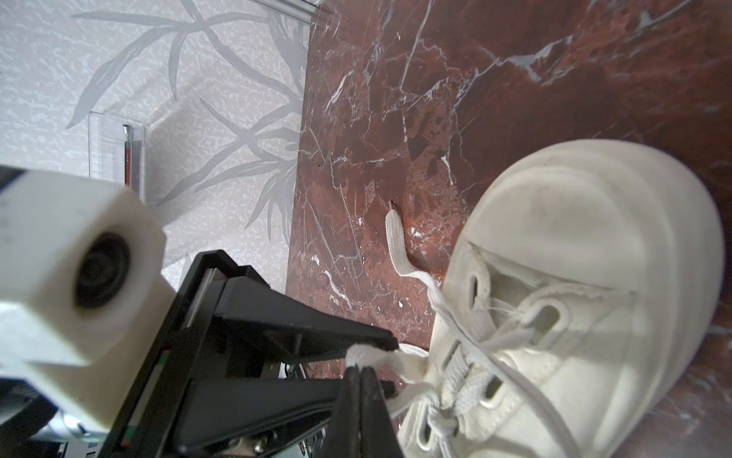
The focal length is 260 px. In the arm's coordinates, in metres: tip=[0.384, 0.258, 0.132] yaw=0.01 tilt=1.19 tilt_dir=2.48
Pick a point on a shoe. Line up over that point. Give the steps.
Shoe: at (575, 302)
Going straight down, the gripper lands at: (464, 354)
Offset right in the image ~ 0.041 m
Offset up in the image ~ 0.026 m
Image right, in the arm's axes = (cos(yaw), sin(yaw)) = (cos(0.01), sin(0.01)) = (1.000, 0.010)
Image up, in the arm's axes = (-sin(yaw), cos(yaw)) = (-0.010, 1.000)
Move = offset right * image right + offset up * image up = 0.041 * (1.000, 0.010) + 0.026 * (-0.010, 1.000) = (0.041, 0.026) m
Goal = tip + move = (0.384, 0.258) + (0.041, 0.026) = (0.425, 0.284) m
Length of the move = sqrt(0.041**2 + 0.026**2) = 0.049 m
Already lined up (within 0.02 m)? 0.049 >= 0.02, so no
